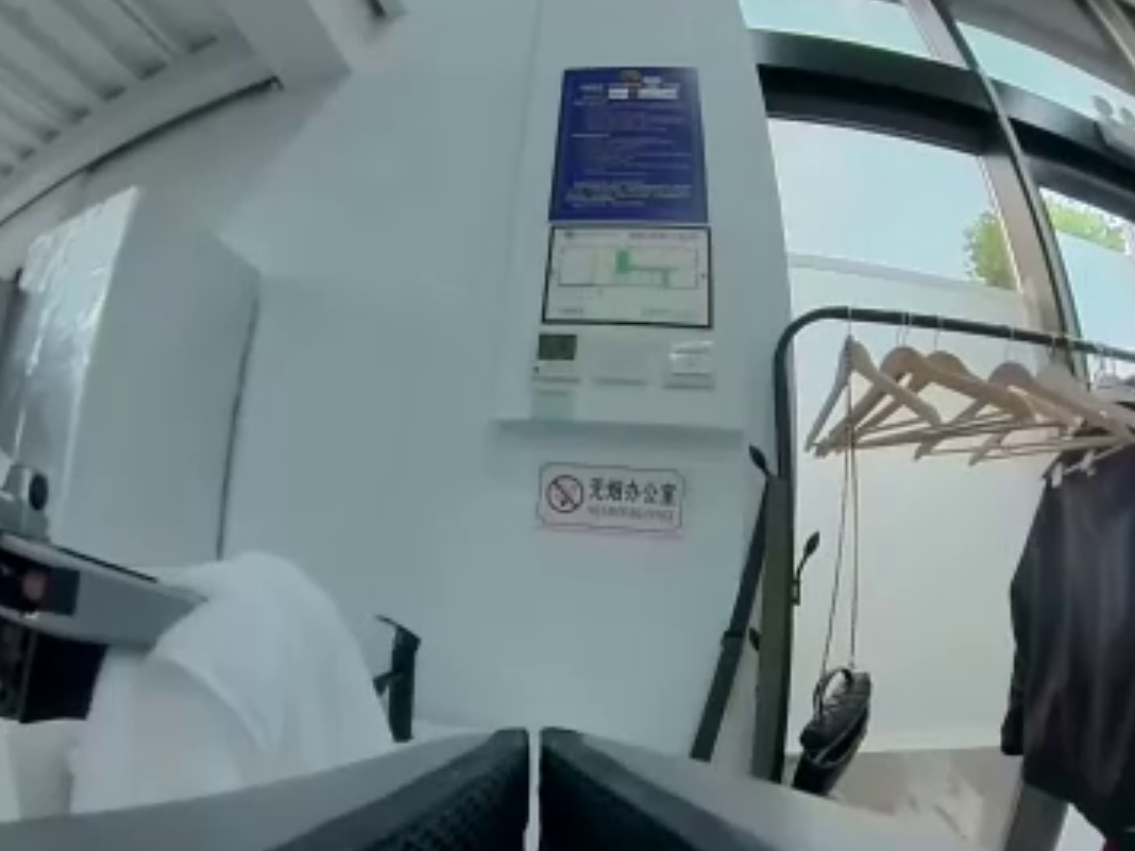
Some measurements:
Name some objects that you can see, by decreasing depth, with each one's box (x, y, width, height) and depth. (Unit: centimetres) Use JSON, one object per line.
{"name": "blue wall poster", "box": [548, 67, 160, 159], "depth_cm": 85.9}
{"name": "no smoking sign", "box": [536, 465, 149, 70], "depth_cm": 82.8}
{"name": "wooden clothes hanger", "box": [807, 338, 134, 118], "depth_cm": 66.2}

